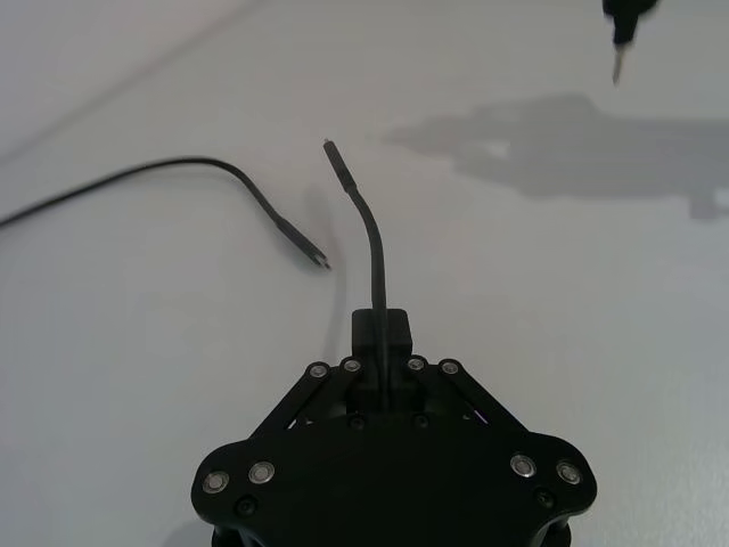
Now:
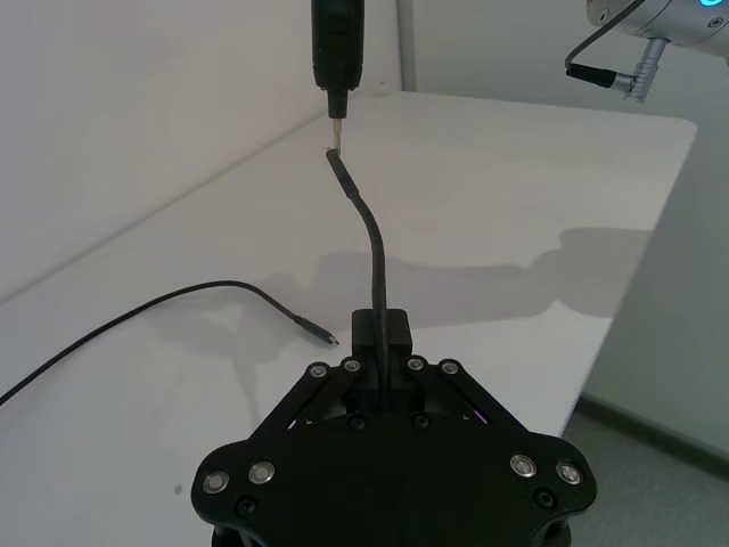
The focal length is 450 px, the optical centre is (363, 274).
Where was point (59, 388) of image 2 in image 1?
out of view
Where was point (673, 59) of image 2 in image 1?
out of view
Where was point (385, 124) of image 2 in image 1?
out of view
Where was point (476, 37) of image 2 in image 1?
out of view
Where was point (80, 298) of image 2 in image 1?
out of view
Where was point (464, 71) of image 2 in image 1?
out of view
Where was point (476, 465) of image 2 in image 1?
on the gripper
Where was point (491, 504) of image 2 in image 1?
on the gripper
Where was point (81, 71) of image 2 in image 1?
out of view
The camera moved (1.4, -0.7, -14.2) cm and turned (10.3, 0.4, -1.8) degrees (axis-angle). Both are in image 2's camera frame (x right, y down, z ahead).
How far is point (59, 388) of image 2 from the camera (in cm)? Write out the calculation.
In image 1: out of view, so can't triangulate
Estimated depth ≈ 33.0 cm
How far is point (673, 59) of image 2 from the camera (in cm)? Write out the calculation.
In image 1: out of view, so can't triangulate
Estimated depth ≈ 57.8 cm
